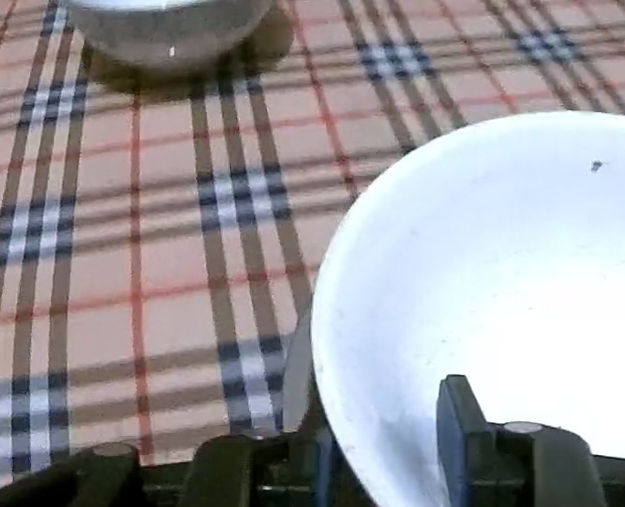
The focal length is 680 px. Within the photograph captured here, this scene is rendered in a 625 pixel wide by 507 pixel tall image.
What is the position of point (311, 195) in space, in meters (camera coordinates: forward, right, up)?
(0.296, -0.001, 0.025)

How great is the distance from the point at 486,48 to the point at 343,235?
0.896 ft

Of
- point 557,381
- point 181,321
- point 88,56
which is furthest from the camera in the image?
point 88,56

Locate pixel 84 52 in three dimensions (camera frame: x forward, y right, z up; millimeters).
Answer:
(383, -140, 120)

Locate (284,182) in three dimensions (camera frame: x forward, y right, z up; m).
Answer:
(0.303, -0.013, 0.031)

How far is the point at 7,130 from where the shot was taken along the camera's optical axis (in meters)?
0.33

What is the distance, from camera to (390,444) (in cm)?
13.0

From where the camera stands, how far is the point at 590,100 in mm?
346

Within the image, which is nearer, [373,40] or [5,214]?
[5,214]

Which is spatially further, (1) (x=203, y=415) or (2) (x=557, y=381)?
(1) (x=203, y=415)

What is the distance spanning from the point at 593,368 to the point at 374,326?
0.07m

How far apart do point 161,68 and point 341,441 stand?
276mm

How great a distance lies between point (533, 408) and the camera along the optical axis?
171 mm

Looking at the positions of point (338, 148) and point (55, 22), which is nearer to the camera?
point (338, 148)

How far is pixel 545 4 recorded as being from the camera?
422mm

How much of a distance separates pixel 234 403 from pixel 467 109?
19.8cm

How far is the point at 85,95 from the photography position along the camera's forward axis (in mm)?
353

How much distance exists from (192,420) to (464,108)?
8.36 inches

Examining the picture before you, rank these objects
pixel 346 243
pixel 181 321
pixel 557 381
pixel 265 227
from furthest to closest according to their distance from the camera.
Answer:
pixel 265 227 → pixel 181 321 → pixel 557 381 → pixel 346 243

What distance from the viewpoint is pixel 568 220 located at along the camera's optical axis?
7.37 inches

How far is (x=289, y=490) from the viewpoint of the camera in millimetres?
100

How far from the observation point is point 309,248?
10.82 inches
